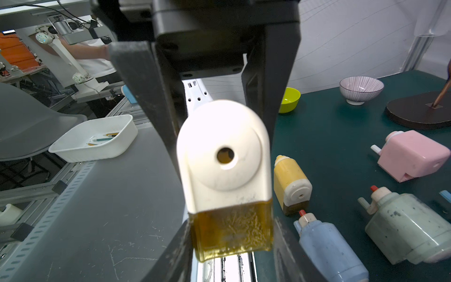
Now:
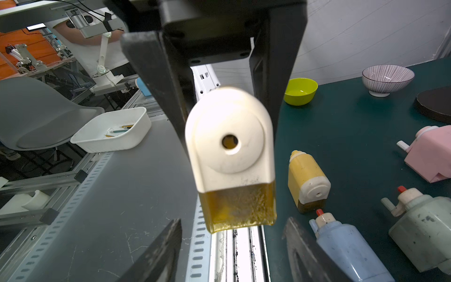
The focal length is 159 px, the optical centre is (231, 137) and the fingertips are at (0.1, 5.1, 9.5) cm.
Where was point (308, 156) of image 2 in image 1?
[291, 160]
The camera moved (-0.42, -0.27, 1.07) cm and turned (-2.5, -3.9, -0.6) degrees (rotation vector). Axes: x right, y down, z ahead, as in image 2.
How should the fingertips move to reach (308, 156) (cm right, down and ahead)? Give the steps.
Same point in image 1: (291, 160)
Lens distortion: small
Without the rotation = (291, 160) rotated by (2.5, 3.9, 0.6) degrees = (303, 154)
Parallax in x = 303 - 308 = -5 px, too small to triangulate
Depth ≈ 28.5 cm
Right of the camera ≈ 13.7 cm
Down from the camera ≈ 3.2 cm
Offset = (right, down, depth) - fingertips = (13.7, 3.2, 28.5) - (0.1, 5.1, 9.5) = (13.6, -1.9, 19.0) cm
Would the fingertips close on that exact spot? no
